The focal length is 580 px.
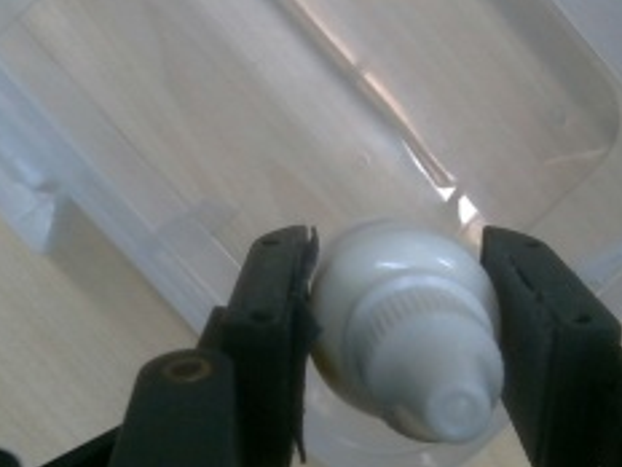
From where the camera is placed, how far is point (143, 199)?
25.2cm

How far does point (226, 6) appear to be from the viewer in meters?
0.250

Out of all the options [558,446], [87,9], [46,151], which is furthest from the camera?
[87,9]

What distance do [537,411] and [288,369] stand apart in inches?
1.33

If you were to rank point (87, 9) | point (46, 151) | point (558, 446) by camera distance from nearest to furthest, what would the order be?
point (558, 446) → point (46, 151) → point (87, 9)

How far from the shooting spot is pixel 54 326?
25.3cm

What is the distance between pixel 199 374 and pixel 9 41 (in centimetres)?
23.3

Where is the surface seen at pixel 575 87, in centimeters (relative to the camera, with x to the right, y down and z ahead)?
(11.9, -6.6, 25.5)

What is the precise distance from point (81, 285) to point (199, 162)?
0.073 meters

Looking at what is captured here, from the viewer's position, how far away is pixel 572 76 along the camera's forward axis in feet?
0.836

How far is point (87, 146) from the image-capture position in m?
0.251

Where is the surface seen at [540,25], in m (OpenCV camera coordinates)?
(0.102, -0.093, 0.254)

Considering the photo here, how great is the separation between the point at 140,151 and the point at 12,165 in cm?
9.9

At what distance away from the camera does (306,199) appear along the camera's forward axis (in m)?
0.254

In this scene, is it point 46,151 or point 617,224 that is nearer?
point 46,151

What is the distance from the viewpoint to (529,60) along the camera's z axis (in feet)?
0.834

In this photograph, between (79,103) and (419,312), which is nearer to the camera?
(419,312)

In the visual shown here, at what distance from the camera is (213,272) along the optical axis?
253mm

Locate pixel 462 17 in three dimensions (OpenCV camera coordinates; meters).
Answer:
(0.067, -0.095, 0.253)

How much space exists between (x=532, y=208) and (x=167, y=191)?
160 millimetres

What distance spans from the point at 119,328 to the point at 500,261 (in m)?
0.199

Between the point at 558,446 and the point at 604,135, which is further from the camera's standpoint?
the point at 604,135

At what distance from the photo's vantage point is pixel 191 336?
0.254 m
